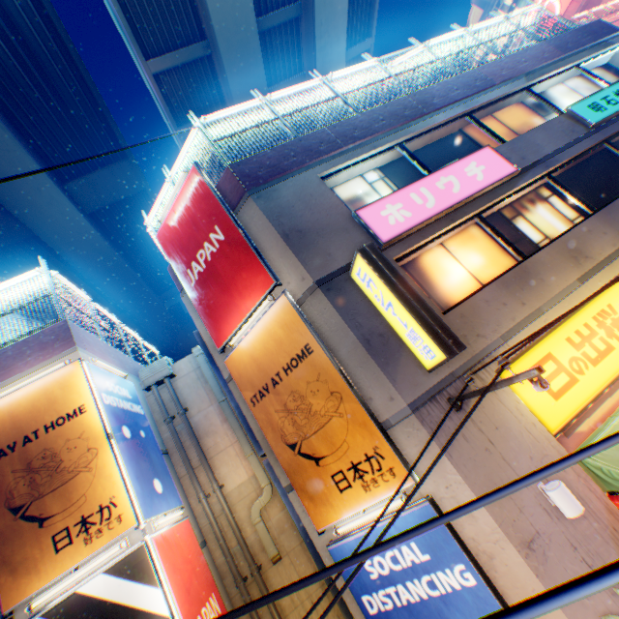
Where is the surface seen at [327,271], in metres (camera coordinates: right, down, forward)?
(0.39, -0.82, 6.67)

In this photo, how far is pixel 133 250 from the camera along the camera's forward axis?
24688mm

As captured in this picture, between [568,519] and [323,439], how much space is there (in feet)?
13.4

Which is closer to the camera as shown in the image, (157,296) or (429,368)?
(429,368)

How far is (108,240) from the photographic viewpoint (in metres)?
22.0

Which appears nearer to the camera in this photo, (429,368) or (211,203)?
(429,368)

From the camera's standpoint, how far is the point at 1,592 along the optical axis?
6.08 metres

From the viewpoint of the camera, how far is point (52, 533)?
6512 millimetres

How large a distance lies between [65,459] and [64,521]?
4.09ft

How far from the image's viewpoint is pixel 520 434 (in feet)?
17.6

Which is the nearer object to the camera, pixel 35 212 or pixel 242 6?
pixel 242 6

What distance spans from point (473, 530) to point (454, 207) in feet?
21.6

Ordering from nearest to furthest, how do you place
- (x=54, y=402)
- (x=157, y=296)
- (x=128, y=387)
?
1. (x=54, y=402)
2. (x=128, y=387)
3. (x=157, y=296)

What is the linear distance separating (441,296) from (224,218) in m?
5.57

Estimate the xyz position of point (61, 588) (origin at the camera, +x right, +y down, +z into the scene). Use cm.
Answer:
(-494, 556, 617)

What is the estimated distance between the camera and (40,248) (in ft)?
66.6

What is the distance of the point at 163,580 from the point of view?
6.33m

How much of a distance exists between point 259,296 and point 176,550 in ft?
21.1

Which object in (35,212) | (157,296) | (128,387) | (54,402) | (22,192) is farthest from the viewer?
(157,296)

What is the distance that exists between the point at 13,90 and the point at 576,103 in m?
22.5

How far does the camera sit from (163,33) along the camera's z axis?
14562 millimetres

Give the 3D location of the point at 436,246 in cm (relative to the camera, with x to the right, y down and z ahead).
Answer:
(323, -161, 786)

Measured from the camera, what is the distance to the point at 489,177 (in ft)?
25.9
